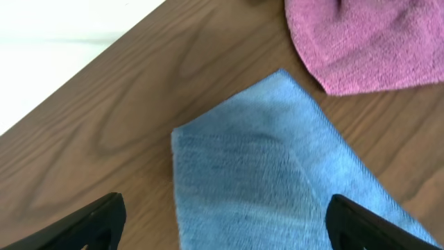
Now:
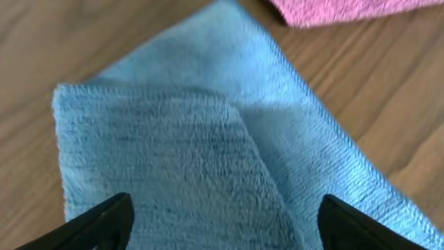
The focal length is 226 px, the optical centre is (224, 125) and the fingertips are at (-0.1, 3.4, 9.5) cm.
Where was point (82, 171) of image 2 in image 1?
[190, 187]
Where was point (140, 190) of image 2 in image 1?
[227, 202]
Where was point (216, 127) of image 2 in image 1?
[281, 162]
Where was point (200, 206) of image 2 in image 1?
[270, 214]
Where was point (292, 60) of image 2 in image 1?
[329, 117]
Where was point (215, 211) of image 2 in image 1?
[281, 218]
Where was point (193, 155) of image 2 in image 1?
[266, 180]
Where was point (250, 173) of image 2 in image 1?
[304, 195]
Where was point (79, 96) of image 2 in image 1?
[190, 138]
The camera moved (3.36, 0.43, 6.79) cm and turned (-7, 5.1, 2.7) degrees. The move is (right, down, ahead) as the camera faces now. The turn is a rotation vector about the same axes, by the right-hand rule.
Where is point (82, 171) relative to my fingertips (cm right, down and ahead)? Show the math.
Match in image 1: (190, 187)
Lens distortion: small
Corrected for the turn = (190, 187) rotated by (7, -5.1, -2.7) degrees = (173, 161)
Disparity in x = 173 - 82 = 91 px
Pixels from centre = 173 - 224 = -51 px
Depth = (focal length × move right - pixels from centre × move ahead) / disparity = (226 × 3.36 - (-51) × 6.79) / 91 = (759.36 - (-346.29)) / 91 = 1105.65 / 91 = 12.2 cm
Right of the camera = (x - centre x) × depth / focal length = (82 - 224) × 12.2 / 226 = -7.7 cm
Down from the camera = (y - centre y) × depth / focal length = (171 - 125) × 12.2 / 226 = 2.5 cm
Offset = (right, down, depth) - fingertips = (-7.7, 2.5, 12.2) - (-0.1, 3.4, 9.5) = (-7.6, -0.9, 2.7) cm
Between the fingers? no
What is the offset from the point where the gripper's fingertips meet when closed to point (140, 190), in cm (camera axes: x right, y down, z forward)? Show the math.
Match in image 1: (227, 202)
Lens distortion: small
Corrected for the turn = (227, 202) rotated by (7, -5.1, -2.7) degrees = (210, 173)
Disparity in x = 210 - 140 = 70 px
Pixels from centre = 210 - 224 = -14 px
Depth = (focal length × move right - pixels from centre × move ahead) / disparity = (226 × 3.36 - (-14) × 6.79) / 70 = (759.36 - (-95.06)) / 70 = 854.42 / 70 = 12.2 cm
Right of the camera = (x - centre x) × depth / focal length = (140 - 224) × 12.2 / 226 = -4.5 cm
Down from the camera = (y - centre y) × depth / focal length = (190 - 125) × 12.2 / 226 = 3.5 cm
Offset = (right, down, depth) - fingertips = (-4.5, 3.5, 12.2) - (-0.1, 3.4, 9.5) = (-4.4, 0.1, 2.7) cm
Between the fingers? no
